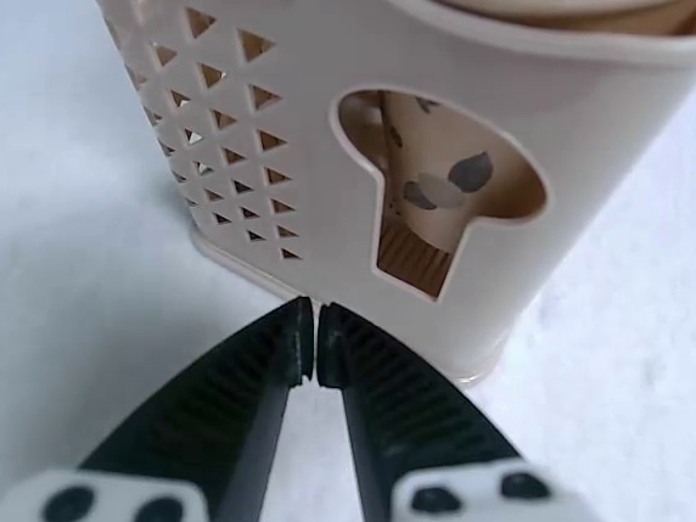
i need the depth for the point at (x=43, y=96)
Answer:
Roughly 0.286 meters.
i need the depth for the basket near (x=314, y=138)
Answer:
Roughly 0.135 meters.
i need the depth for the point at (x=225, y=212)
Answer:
Roughly 0.199 meters.
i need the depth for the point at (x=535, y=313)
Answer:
Roughly 0.230 meters.
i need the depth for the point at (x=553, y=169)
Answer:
Roughly 0.104 meters.
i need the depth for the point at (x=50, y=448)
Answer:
Roughly 0.199 meters.
